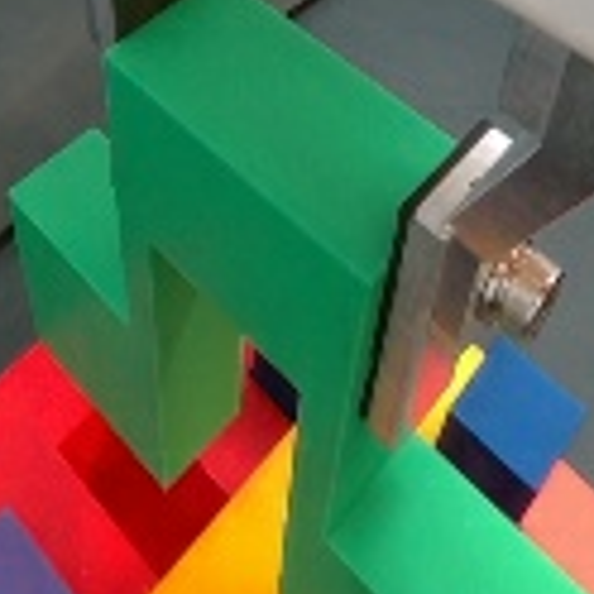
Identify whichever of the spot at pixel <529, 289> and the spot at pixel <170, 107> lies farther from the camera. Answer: spot at pixel <170, 107>
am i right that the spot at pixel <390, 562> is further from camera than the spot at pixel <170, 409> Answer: No
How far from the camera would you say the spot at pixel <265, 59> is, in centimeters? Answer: 14.4
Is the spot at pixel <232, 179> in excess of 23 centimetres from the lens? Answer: No
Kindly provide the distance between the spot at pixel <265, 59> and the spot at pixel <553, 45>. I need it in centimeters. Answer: 6.2
